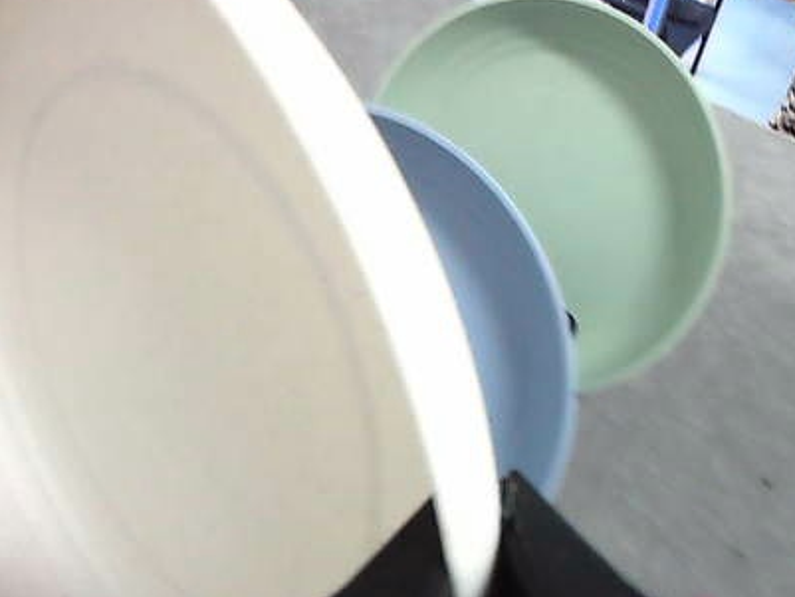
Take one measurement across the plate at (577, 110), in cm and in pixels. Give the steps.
Physical size ≈ 18.9 cm
Edges: (474, 4), (695, 316)
Size in pixels = sqrt((695 - 474)^2 + (316 - 4)^2) = 382 px
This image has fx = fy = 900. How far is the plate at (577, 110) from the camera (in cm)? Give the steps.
Depth = focal length * physical size / size in pixels = 900 * 18.9 / 382 = 44.5 cm
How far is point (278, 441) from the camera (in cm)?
16.2
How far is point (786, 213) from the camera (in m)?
0.68
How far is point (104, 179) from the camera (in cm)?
16.5
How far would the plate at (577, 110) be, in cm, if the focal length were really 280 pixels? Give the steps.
Depth = focal length * physical size / size in pixels = 280 * 18.9 / 382 = 13.9 cm
